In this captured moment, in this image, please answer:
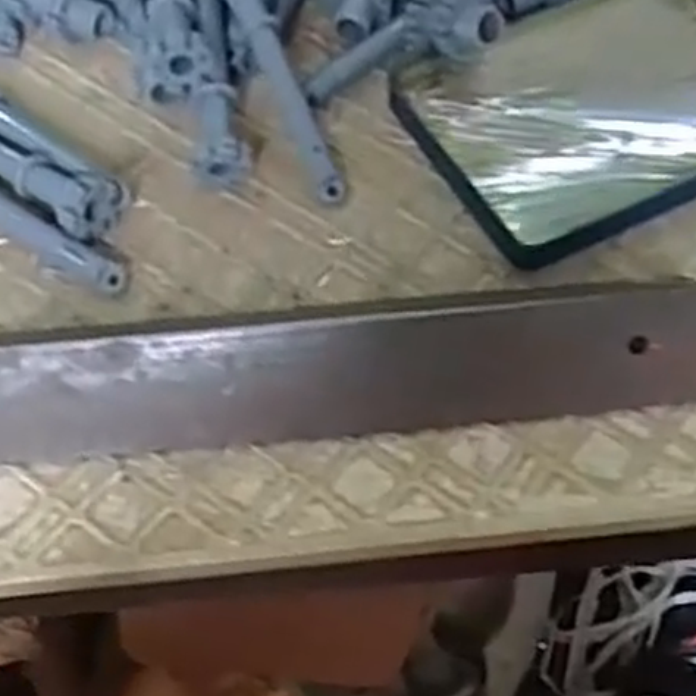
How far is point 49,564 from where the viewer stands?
1.005 feet

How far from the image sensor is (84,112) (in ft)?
1.34

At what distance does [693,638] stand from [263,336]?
83.9 cm

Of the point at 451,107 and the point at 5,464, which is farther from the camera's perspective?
the point at 451,107

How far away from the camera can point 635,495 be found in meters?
0.31

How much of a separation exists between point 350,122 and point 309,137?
0.099ft

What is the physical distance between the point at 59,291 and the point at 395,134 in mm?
132

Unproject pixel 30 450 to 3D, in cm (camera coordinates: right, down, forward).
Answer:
(-9.5, 3.1, 32.3)

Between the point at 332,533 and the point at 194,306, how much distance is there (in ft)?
0.31

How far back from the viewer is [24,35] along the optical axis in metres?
0.43

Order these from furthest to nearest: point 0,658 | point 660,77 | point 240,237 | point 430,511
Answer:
point 0,658 > point 660,77 > point 240,237 > point 430,511

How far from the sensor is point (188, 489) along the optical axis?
0.32 metres

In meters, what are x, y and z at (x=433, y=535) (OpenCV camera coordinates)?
(0.025, 0.054, 0.311)

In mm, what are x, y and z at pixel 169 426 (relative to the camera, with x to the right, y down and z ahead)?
(-54, 24, 325)

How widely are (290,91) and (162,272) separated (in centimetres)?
7.8

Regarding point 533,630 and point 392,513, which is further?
point 533,630

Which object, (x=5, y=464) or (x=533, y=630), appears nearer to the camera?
(x=5, y=464)

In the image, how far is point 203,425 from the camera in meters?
0.33

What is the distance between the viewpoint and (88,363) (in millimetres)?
318

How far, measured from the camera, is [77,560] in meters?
0.31

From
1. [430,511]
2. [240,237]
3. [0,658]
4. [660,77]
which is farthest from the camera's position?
[0,658]

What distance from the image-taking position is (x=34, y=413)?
0.32 meters

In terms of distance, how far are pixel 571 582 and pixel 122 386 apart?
777mm
